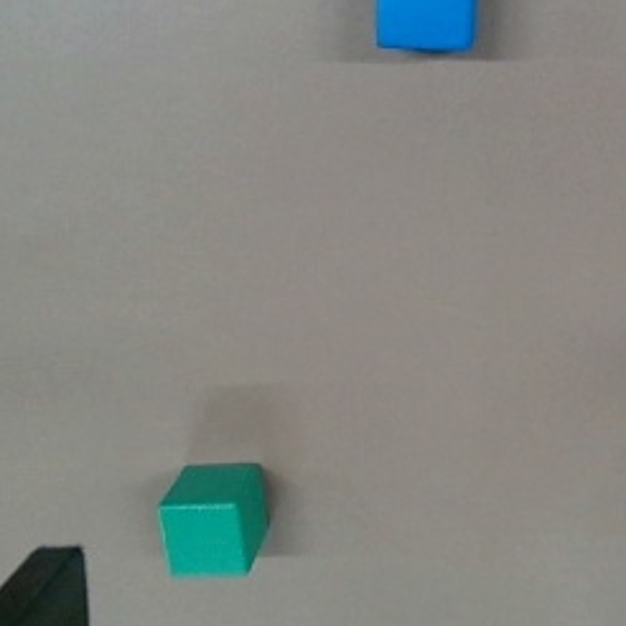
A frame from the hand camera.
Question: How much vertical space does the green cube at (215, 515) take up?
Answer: 5.0 cm

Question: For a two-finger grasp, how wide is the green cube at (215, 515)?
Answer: 6.3 cm

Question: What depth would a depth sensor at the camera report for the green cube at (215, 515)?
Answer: 57.6 cm

